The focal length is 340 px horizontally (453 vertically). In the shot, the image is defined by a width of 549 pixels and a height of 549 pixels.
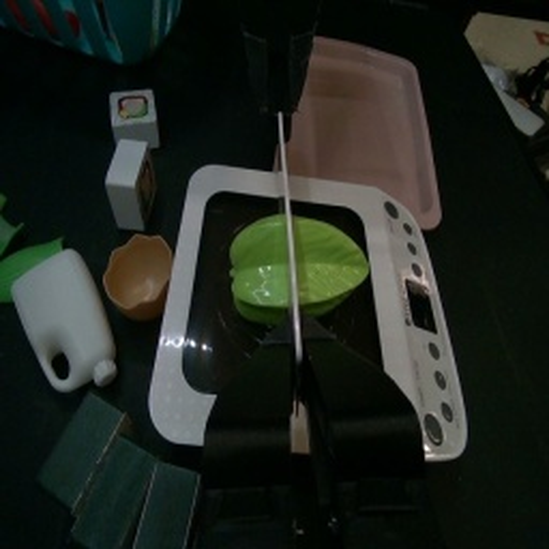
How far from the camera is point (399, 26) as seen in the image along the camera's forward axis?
0.444 meters

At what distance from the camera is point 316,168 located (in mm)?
295

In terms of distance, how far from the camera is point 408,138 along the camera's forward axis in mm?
331

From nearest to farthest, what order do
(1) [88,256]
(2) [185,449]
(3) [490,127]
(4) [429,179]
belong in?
(2) [185,449], (1) [88,256], (4) [429,179], (3) [490,127]

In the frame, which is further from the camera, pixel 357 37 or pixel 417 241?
pixel 357 37

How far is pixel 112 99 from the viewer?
10.87 inches

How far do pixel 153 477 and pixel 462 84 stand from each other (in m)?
0.445

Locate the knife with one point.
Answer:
(292, 249)

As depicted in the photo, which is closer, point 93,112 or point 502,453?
point 502,453

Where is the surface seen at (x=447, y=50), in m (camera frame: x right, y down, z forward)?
(0.223, -0.221, 0.433)

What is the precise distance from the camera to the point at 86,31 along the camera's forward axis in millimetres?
308

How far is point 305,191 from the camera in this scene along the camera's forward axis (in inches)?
9.25

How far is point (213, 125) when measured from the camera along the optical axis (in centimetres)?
30.7

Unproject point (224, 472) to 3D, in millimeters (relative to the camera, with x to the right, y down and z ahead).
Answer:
(-11, 31, 70)

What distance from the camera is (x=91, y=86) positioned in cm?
31.2

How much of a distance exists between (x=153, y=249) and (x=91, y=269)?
0.049m

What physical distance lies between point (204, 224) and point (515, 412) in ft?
0.728

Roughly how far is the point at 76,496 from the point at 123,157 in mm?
159
